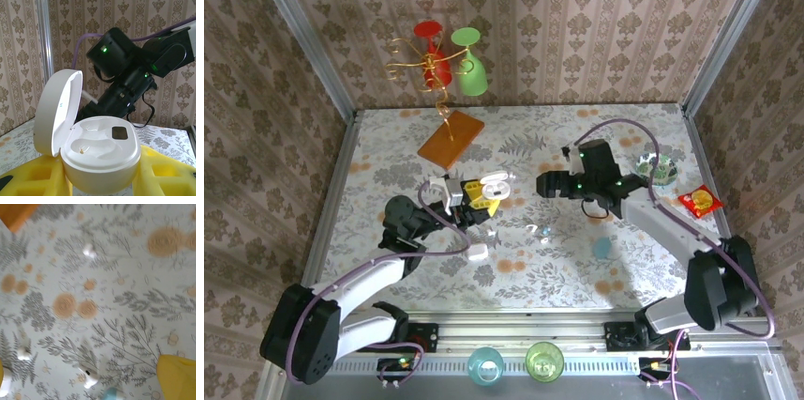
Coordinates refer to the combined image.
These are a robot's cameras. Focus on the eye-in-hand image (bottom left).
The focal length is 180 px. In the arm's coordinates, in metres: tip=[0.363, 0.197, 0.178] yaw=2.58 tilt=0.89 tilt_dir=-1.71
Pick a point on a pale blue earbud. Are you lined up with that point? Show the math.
Pale blue earbud: pixel (110, 397)
Spot straight below the gripper: (135, 362)
Error right in the image: about -0.032 m
Error up in the image: about -0.040 m
Image right, in the arm's axes = (cos(yaw), sin(yaw)) = (cos(2.58), sin(2.58)) = (-0.846, 0.533)
Image up, in the arm's axes = (-sin(yaw), cos(yaw)) = (-0.533, -0.846)
Move = error right * image right + error up * image up = -0.032 * (-0.846, 0.533) + (-0.040) * (-0.533, -0.846) = (0.048, 0.017) m
New position = tip + move = (0.363, 0.197) + (0.048, 0.017) = (0.411, 0.214) m
Distance to move = sqrt(0.048^2 + 0.017^2) = 0.051 m
Lined up (within 0.02 m)? 0.051 >= 0.02, so no
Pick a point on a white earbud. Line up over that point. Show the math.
White earbud: pixel (87, 377)
Spot straight below the gripper: (135, 362)
Error right in the image: about -0.060 m
Error up in the image: about -0.018 m
Image right, in the arm's axes = (cos(yaw), sin(yaw)) = (cos(2.58), sin(2.58)) = (-0.846, 0.533)
Image up, in the arm's axes = (-sin(yaw), cos(yaw)) = (-0.533, -0.846)
Move = error right * image right + error up * image up = -0.060 * (-0.846, 0.533) + (-0.018) * (-0.533, -0.846) = (0.060, -0.017) m
New position = tip + move = (0.363, 0.197) + (0.060, -0.017) = (0.423, 0.180) m
Distance to move = sqrt(0.060^2 + (-0.017)^2) = 0.062 m
Already lined up (within 0.02 m)? 0.062 >= 0.02, so no
